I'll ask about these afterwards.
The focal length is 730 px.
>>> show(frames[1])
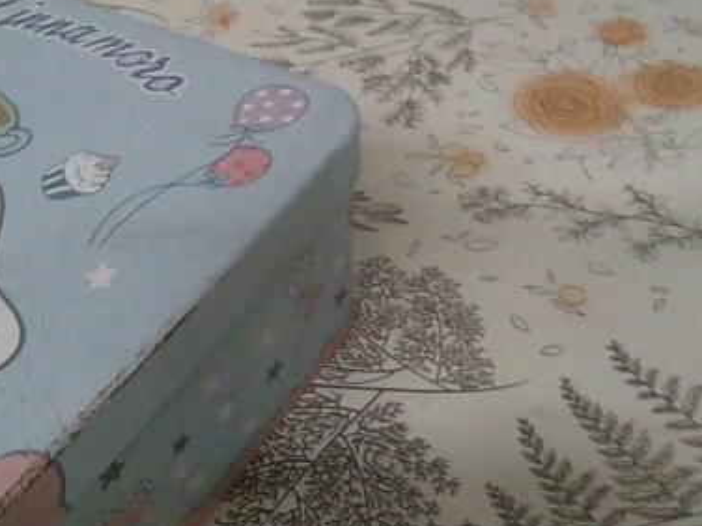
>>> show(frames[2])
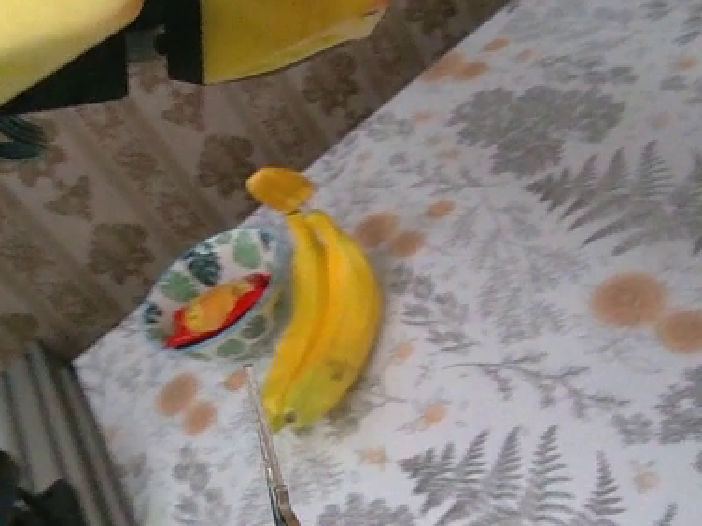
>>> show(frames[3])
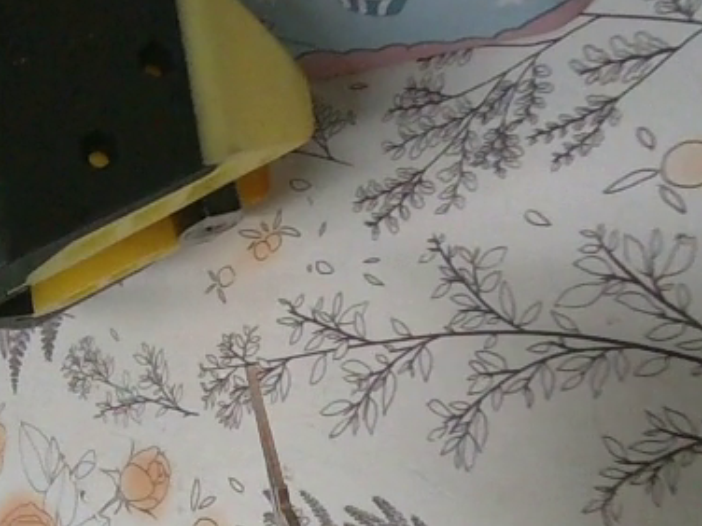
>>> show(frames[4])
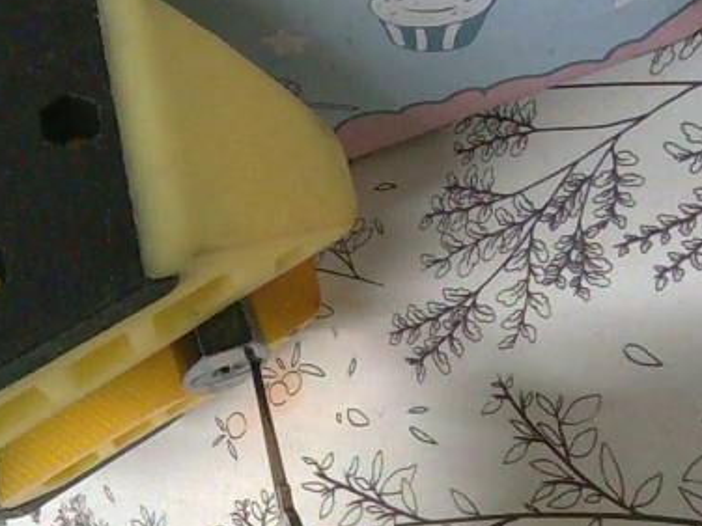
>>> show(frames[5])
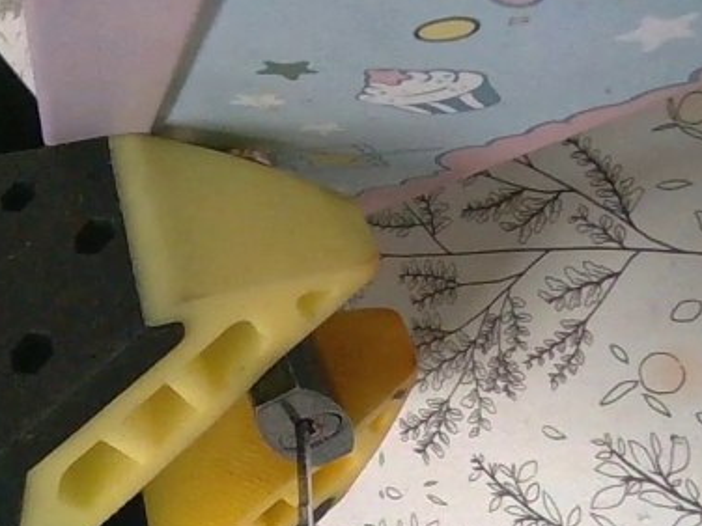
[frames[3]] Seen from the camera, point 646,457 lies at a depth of 12.5 centimeters.
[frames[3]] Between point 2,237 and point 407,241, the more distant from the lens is point 407,241.
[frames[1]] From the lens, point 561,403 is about 19.8 centimeters away.
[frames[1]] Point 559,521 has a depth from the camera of 17.6 centimeters.
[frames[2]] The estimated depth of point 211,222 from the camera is 76.9 centimeters.
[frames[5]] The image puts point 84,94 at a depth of 9.2 centimeters.
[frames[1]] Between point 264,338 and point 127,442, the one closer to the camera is point 127,442.
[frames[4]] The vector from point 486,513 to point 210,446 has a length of 6.4 centimeters.
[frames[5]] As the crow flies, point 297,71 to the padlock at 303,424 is 5.4 centimeters.
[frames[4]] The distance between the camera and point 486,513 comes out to 11.4 centimeters.
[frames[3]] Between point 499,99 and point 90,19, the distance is 8.6 centimeters.
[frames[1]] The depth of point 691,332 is 21.3 centimeters.
